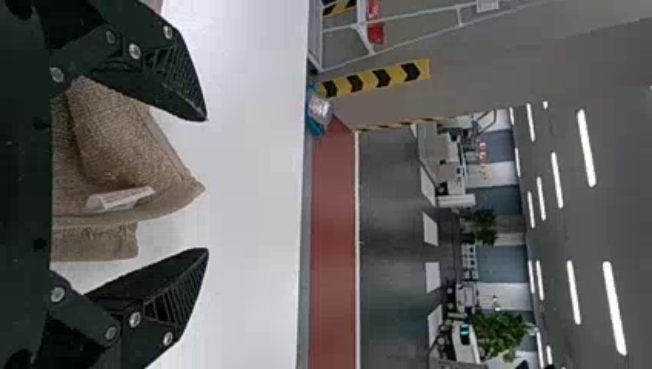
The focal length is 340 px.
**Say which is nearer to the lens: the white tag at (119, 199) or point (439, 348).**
The white tag at (119, 199).

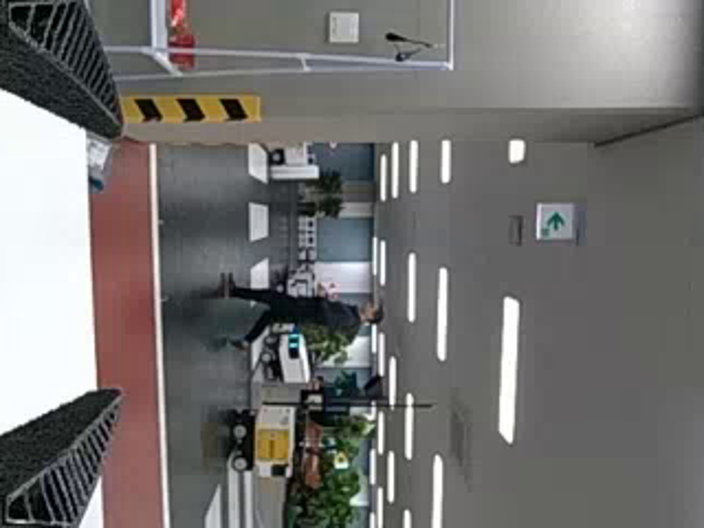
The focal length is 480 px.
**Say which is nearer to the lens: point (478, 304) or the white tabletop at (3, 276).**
The white tabletop at (3, 276).

